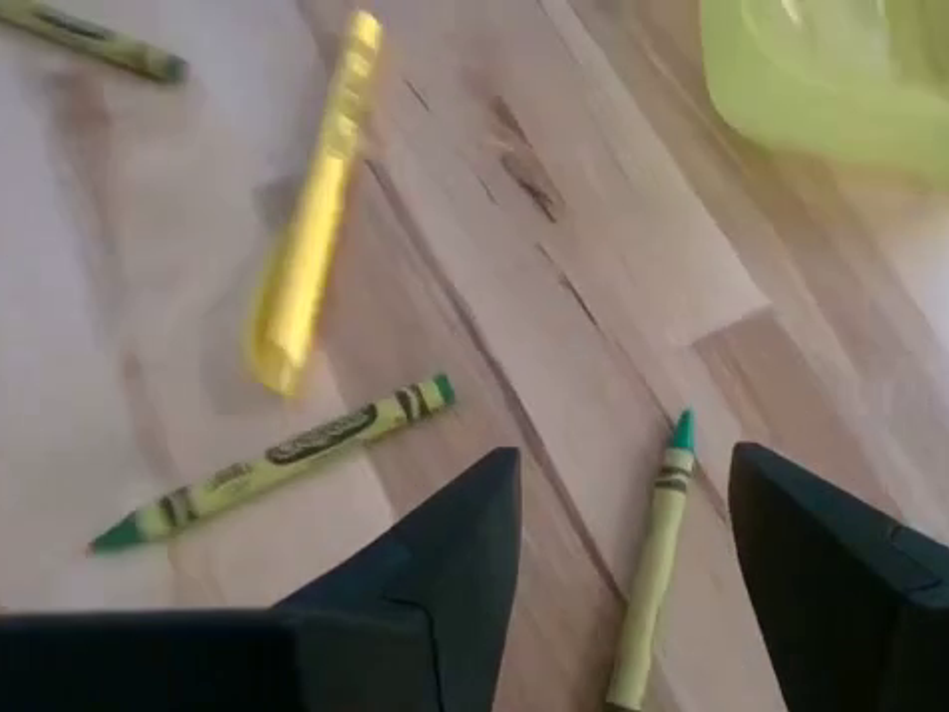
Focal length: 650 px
Along the direction of approach, how far does the crayons at 654,539 lie ahead of the tips? Give it in cm. A rough figure will do. Say it as you would aloud. five centimetres
Vertical offset of the crayons at 654,539 w.r.t. gripper axis, gripper frame. Give it in cm. A rough figure will do. Say it as you would aloud. down by five centimetres
Tell me which way, left or right, the TCP should go for the crayons at 654,539. right
